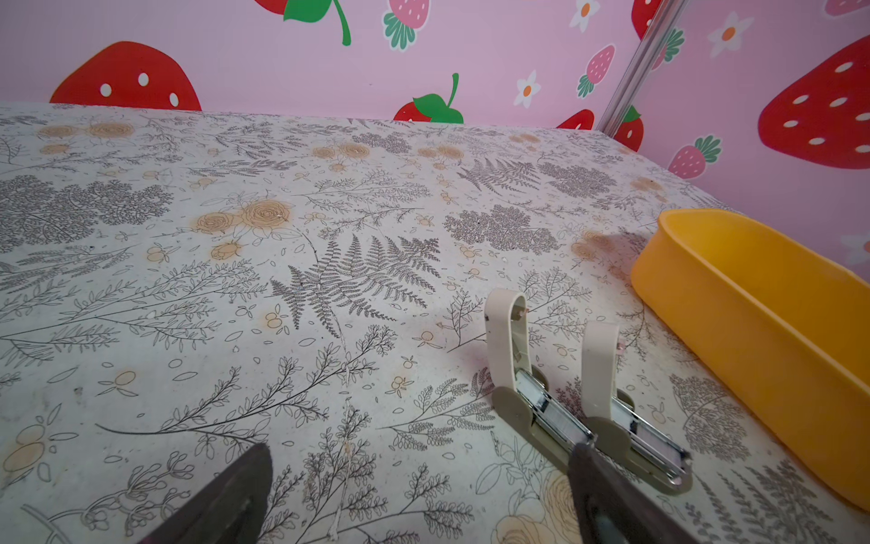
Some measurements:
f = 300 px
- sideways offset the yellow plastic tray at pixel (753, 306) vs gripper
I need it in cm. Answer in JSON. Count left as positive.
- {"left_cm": -23.2}
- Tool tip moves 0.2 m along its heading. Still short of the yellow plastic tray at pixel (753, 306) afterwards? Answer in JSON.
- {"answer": false}
